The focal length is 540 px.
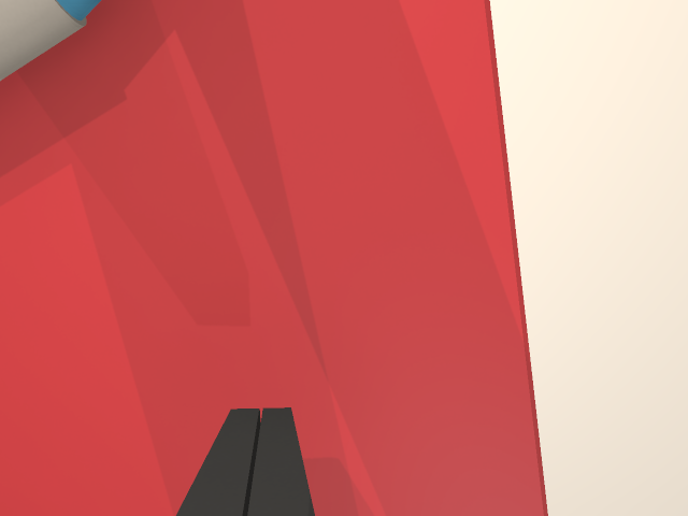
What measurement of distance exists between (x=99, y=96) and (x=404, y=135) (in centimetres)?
7.9

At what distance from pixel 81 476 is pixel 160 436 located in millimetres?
30

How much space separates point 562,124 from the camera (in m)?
0.942

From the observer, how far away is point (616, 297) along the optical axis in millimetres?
1033

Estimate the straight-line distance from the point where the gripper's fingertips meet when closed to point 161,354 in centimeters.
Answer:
4.1

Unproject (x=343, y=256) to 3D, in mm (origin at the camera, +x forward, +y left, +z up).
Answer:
(149, 0, 0)

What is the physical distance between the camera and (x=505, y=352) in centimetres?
16.0

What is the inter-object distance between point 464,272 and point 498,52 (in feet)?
2.796

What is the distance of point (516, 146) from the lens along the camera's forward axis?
37.30 inches

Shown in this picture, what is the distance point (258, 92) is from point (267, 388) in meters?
0.084

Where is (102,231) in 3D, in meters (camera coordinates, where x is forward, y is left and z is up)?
(0.143, 0.066, 0.007)

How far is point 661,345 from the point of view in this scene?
1065 mm

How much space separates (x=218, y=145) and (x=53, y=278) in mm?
61

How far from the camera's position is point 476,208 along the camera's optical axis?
0.485 feet

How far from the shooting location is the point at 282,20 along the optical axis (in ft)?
0.433

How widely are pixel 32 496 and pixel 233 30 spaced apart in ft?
0.504

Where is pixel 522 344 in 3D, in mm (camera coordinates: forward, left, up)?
(159, -51, -25)

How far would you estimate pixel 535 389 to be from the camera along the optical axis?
107.7 centimetres

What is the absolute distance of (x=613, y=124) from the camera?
0.947 metres
